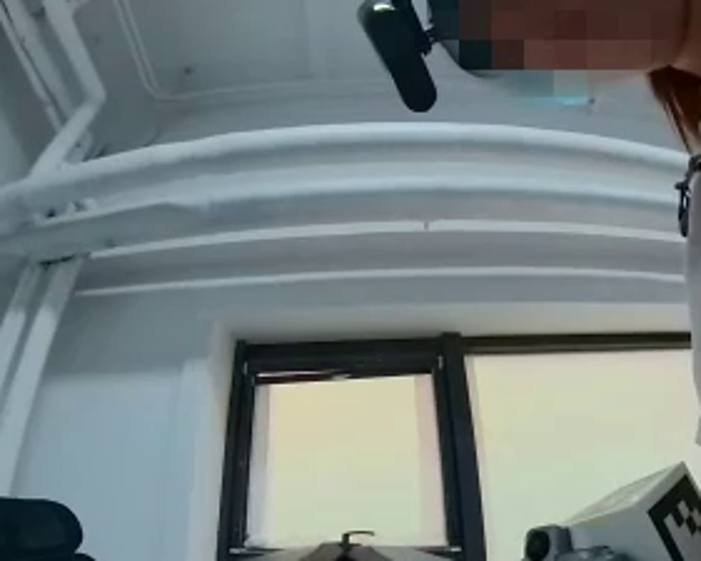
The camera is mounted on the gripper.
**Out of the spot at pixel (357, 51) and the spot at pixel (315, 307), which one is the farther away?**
the spot at pixel (357, 51)

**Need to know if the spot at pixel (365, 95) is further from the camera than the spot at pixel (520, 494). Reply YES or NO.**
YES

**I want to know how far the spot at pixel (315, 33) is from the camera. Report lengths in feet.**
around 6.4 feet

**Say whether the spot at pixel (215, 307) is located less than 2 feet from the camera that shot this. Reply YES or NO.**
NO

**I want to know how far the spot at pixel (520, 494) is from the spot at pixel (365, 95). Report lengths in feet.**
around 7.0 feet

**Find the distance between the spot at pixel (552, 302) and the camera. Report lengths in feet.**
around 4.6 feet

